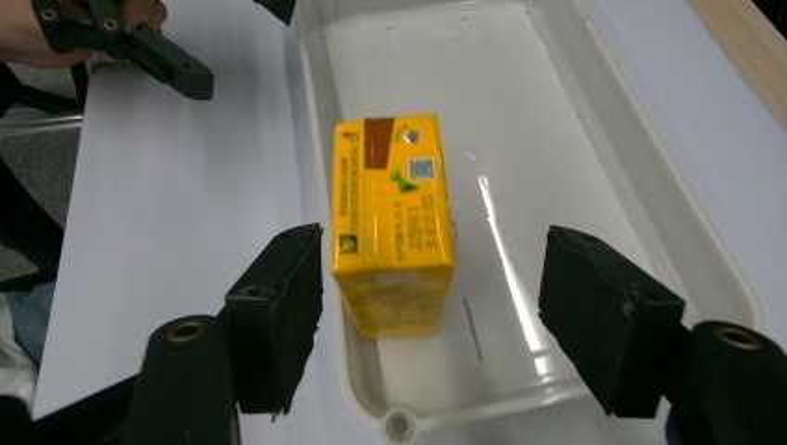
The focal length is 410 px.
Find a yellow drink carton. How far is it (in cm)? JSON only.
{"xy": [392, 247], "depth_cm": 13.3}
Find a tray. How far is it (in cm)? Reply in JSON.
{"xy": [502, 65], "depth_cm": 31.5}
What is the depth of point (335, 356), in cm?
22.1
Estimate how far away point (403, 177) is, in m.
0.145
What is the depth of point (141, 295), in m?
0.235
